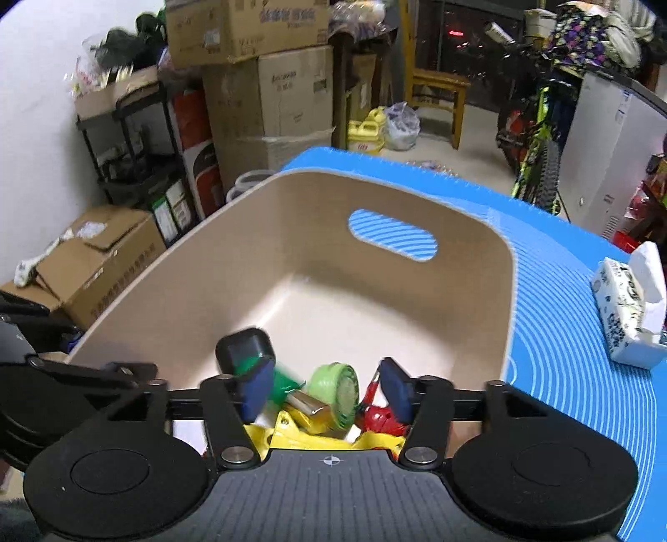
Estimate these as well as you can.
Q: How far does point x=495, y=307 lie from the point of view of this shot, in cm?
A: 18.3
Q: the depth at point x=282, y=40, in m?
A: 0.657
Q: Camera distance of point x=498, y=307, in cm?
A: 17.6
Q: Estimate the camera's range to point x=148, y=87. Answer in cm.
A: 63.7
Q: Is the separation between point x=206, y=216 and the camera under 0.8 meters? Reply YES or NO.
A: NO.
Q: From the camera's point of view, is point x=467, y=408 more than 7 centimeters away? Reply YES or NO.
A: YES.
